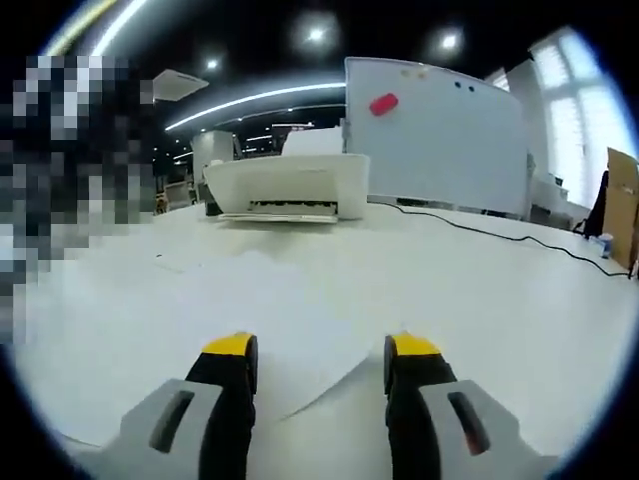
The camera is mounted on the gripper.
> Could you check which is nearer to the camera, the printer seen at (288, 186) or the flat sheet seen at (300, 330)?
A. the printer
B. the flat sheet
B
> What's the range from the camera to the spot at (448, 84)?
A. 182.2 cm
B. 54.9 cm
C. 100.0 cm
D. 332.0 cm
B
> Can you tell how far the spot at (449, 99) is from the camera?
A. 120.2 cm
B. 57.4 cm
B
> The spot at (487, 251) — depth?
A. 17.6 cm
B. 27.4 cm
B
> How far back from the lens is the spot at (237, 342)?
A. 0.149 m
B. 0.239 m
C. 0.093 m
C
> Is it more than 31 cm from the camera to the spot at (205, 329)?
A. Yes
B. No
B
